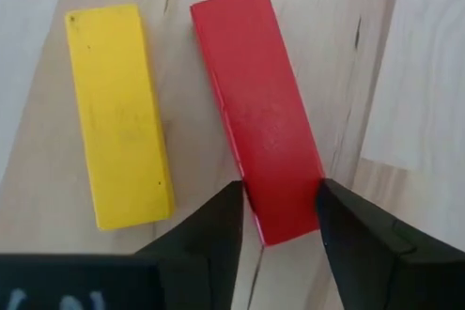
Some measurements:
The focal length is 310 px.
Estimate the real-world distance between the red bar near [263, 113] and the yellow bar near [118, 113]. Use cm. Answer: 4.3 centimetres
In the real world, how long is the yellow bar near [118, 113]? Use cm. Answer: 6.6 centimetres
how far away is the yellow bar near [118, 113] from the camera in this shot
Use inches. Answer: 3.5 inches
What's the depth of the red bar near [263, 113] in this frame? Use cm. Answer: 9.5 centimetres
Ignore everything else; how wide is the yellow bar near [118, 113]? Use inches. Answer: 0.9 inches
